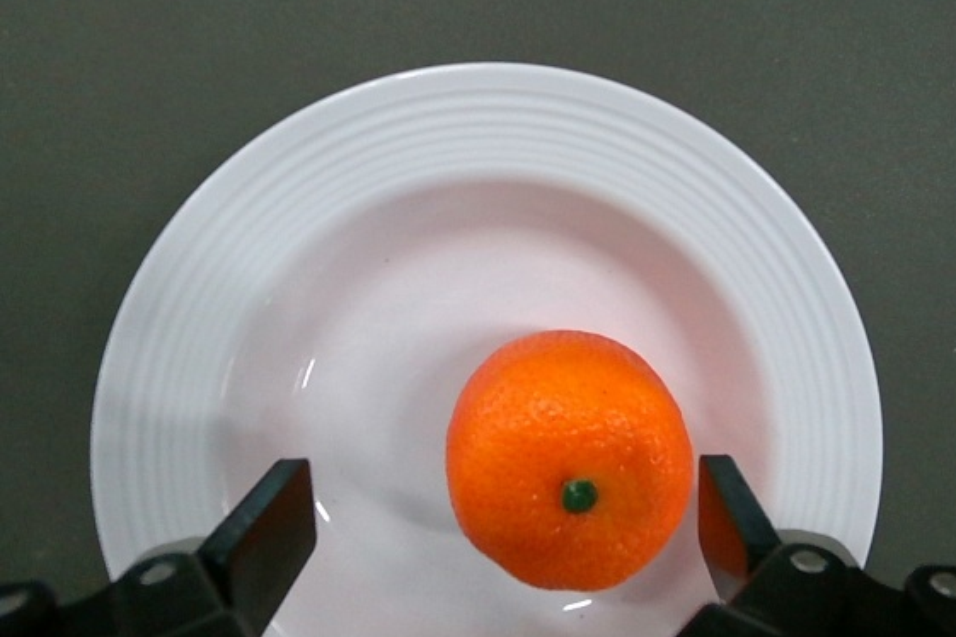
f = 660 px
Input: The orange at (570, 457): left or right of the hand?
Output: right
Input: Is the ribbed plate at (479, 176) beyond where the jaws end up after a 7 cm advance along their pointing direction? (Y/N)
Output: N.
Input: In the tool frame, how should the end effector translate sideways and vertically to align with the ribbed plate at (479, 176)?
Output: Left by 1.0 cm, then up by 8.1 cm.
